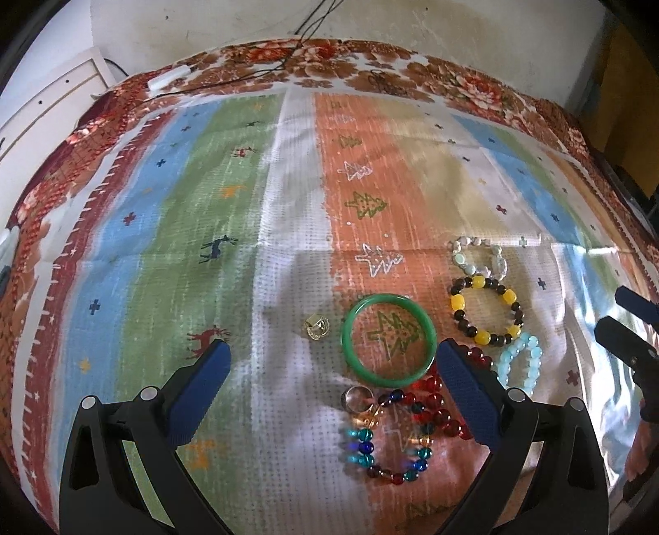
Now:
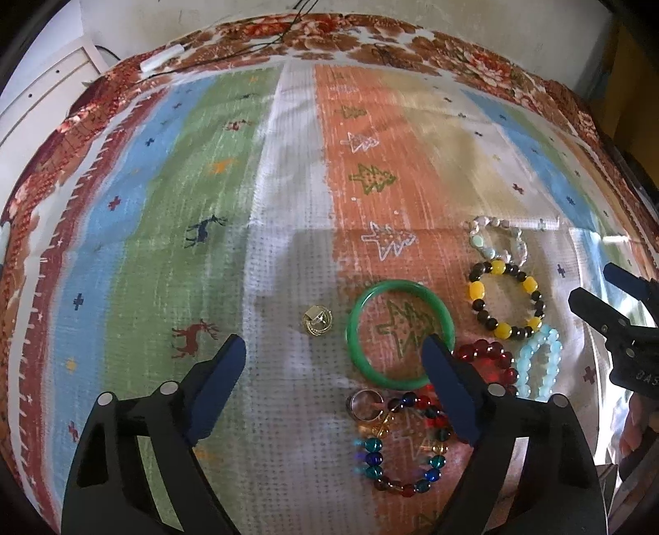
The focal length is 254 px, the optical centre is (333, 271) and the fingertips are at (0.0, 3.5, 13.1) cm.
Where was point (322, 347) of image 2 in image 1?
[320, 349]
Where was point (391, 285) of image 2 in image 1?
[380, 298]
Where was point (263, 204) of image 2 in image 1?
[269, 227]
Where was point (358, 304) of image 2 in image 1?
[352, 314]
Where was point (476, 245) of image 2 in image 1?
[458, 263]
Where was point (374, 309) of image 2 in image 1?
[365, 318]
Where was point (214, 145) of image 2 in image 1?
[223, 171]
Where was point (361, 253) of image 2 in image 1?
[355, 270]
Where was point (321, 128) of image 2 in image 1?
[321, 157]
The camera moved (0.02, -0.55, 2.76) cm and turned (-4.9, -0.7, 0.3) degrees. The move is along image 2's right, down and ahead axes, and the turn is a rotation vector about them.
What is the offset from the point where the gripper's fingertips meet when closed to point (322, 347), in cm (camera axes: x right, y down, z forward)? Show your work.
In image 1: (320, 349)
Lens distortion: small
With the camera's turn undone = (320, 349) rotated by (4.9, 0.7, -0.3) degrees = (324, 326)
Parallax in y = 326 - 347 = -21 px
Pixels from centre = 326 - 271 = 55 px
Depth = (focal length * move down - pixels from centre * move ahead) / parallax = (254 * (-0.55) - 55 * 2.76) / (-21) = (-139.7 - 151.8) / (-21) = -291.5 / (-21) = 13.9 cm
Right of the camera ≈ -0.7 cm
Down from the camera ≈ 4.3 cm
Offset = (right, down, depth) - fingertips = (-0.7, 4.3, 13.9) - (0.0, 3.5, 13.1) = (-0.7, 0.8, 0.8) cm
Between the fingers? maybe
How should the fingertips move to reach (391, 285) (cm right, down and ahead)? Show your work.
In image 1: (380, 298)
Lens distortion: small
With the camera's turn undone = (380, 298) rotated by (4.9, 0.7, -0.3) degrees = (383, 276)
Parallax in y = 276 - 285 = -9 px, too small to triangulate
Depth ≈ 16.7 cm
Right of the camera = (x - centre x) * depth / focal length = (391 - 333) * 16.7 / 254 = 3.8 cm
Down from the camera = (y - centre y) * depth / focal length = (285 - 271) * 16.7 / 254 = 0.9 cm
Offset = (right, down, depth) - fingertips = (3.8, 0.9, 16.7) - (0.0, 3.5, 13.1) = (3.8, -2.6, 3.6) cm
Between the fingers? no
